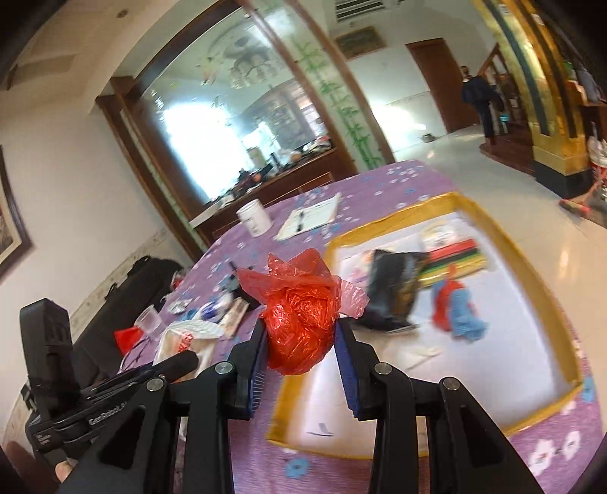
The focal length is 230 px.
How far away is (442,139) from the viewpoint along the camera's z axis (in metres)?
3.33

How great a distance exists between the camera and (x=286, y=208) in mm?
858

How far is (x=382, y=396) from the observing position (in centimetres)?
6.5

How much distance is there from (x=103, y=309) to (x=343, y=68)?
7.100ft

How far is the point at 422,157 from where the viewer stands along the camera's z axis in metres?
3.02

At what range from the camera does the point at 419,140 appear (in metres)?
3.70

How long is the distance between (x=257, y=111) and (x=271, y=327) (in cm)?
164.9

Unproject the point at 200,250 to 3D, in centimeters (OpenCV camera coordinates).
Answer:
(-90.8, -11.1, 200.0)

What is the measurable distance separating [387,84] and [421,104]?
76.7 cm

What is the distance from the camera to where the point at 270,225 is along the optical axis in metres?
0.80

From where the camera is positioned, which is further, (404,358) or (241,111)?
(241,111)

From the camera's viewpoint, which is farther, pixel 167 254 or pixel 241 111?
pixel 167 254

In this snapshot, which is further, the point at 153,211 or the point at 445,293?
the point at 153,211

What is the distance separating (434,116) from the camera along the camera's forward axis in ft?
11.02

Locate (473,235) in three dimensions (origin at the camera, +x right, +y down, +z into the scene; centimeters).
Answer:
(23.4, -3.6, 24.8)

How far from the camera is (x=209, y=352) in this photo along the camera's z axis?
18.9cm

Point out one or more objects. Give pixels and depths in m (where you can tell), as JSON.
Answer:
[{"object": "black pouch", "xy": [391, 293], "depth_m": 0.203}, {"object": "tray", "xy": [531, 274]}, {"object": "crumpled red plastic bag", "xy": [300, 323], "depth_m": 0.114}]

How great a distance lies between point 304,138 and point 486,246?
145.1 centimetres
